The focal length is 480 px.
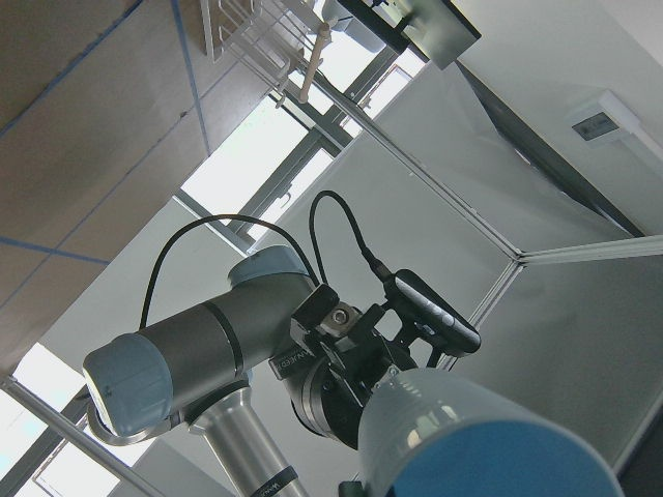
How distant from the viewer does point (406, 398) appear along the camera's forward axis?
162mm

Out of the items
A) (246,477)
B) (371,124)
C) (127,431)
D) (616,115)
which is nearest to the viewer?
(127,431)

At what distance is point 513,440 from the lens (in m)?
0.153

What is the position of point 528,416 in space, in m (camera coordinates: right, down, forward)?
(0.060, 0.051, 0.147)

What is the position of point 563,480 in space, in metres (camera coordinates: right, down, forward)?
(0.072, 0.072, 0.149)

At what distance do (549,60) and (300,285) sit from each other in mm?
2536

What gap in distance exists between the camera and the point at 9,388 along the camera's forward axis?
1.209 metres

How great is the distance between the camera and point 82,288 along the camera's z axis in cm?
122.7

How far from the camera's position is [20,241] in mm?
749

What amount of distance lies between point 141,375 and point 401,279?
218 millimetres

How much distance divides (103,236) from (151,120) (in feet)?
1.180

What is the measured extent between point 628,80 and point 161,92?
2.298 meters

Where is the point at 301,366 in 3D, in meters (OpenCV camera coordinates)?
(-0.027, 0.103, 0.434)

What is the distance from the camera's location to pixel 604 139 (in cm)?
258.1

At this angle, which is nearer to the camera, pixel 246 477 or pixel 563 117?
pixel 246 477

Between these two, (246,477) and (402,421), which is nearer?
(402,421)

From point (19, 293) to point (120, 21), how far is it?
1.924 ft

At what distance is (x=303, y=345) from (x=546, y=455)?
0.147m

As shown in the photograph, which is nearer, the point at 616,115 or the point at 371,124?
the point at 371,124

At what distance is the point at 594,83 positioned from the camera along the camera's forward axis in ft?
7.915

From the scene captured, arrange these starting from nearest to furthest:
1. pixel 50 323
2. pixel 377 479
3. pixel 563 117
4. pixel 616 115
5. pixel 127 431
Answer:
pixel 377 479
pixel 127 431
pixel 50 323
pixel 616 115
pixel 563 117

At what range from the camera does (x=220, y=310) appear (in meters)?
0.431

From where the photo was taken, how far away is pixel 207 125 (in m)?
1.135
